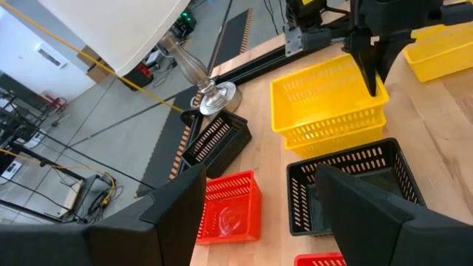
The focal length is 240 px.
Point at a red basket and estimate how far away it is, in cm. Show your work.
Location: (230, 222)
Edge pixels: (228, 241), (229, 176)
Apparent size = sqrt((229 - 228)^2 + (241 - 176)^2) = 65 px
Real size ≈ 11.0 cm
Distance = focal length * real size / apparent size = 240 * 11.0 / 65 = 40.6 cm
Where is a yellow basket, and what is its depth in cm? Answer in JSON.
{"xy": [324, 106], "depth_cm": 44.3}
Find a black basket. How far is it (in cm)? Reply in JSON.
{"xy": [224, 130], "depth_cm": 59.9}
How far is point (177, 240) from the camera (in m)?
0.073
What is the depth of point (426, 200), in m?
0.296
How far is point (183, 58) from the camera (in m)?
0.585
